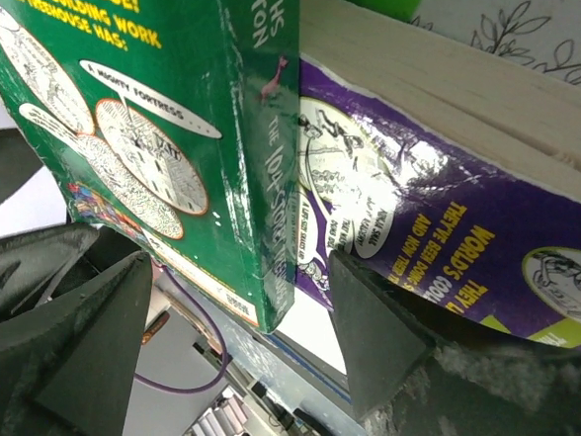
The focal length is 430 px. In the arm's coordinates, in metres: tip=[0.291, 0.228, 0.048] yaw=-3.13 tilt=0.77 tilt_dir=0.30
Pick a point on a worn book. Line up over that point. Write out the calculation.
Worn book: at (134, 55)
Where the gripper would land: (239, 256)
Gap right in the image ≈ -0.025 m
Gap up in the image ≈ 0.076 m
Image right, in the arm's axes = (cos(yaw), sin(yaw)) = (cos(-3.13), sin(-3.13)) = (-1.000, -0.012)
Image up, in the arm's axes = (-sin(yaw), cos(yaw)) = (0.012, -1.000)
Move = gap right × image right + gap up × image up = -0.025 × (-1.000, -0.012) + 0.076 × (0.012, -1.000) = (0.026, -0.076) m
New position = tip + move = (0.291, 0.228) + (0.026, -0.076) = (0.317, 0.152) m
Length of the move = √(0.026² + (-0.076)²) = 0.080 m
Lined up before moving (within 0.02 m)? 0.080 ≥ 0.02, so no
